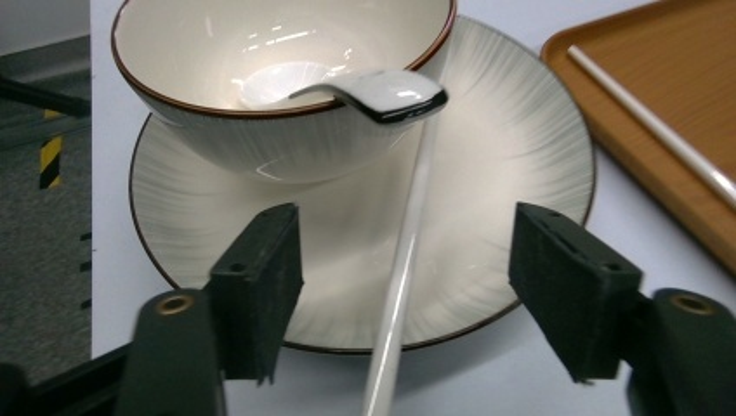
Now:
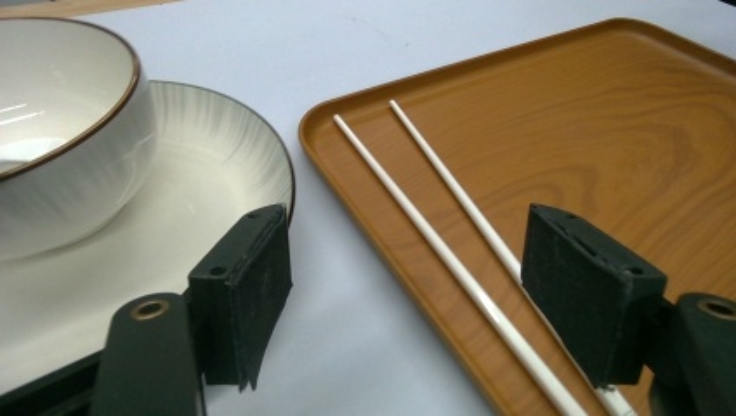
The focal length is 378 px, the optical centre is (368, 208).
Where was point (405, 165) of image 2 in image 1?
[667, 107]
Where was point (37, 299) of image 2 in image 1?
[319, 225]
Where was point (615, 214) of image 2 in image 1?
out of view
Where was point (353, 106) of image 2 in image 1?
[589, 37]
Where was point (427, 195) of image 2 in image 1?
[706, 142]
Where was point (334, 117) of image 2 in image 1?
[569, 49]
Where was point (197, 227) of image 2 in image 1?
[454, 164]
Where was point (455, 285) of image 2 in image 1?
out of view
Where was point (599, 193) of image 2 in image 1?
out of view
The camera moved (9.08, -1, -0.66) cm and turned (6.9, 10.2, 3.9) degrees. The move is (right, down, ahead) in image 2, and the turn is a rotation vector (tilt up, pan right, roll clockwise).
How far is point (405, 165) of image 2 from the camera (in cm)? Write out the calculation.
Same point in image 1: (667, 107)
Lens distortion: small
Without the rotation = (667, 107) rotated by (-6.9, -10.2, -3.9) degrees = (560, 147)
Shift in x = 560 - 405 = 155 px
Pixels from centre = 560 - 368 = 192 px
Depth = (focal length * move right - pixels from centre * move ahead) / shift = (378 * 9.08 - 192 * (-0.66)) / 155 = (3432.24 - (-126.72)) / 155 = 3558.96 / 155 = 23.0 cm
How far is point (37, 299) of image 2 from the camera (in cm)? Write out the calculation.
Same point in image 1: (319, 225)
Lens distortion: small
Without the rotation = (319, 225) rotated by (-6.9, -10.2, -3.9) degrees = (250, 279)
Shift in x = 250 - 37 = 213 px
Pixels from centre = 250 - 368 = -118 px
Depth = (focal length * move right - pixels from centre * move ahead) / shift = (378 * 9.08 - (-118) * (-0.66)) / 213 = (3432.24 - 77.88) / 213 = 3354.36 / 213 = 15.7 cm
